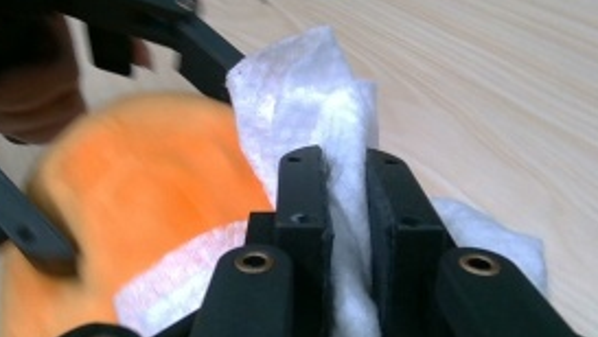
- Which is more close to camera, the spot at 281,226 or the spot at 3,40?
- The spot at 281,226
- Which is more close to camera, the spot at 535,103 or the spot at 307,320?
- The spot at 307,320
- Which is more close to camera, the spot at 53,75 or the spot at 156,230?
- The spot at 156,230
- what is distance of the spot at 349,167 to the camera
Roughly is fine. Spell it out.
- Ten centimetres
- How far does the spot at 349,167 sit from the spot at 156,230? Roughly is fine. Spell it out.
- Four centimetres
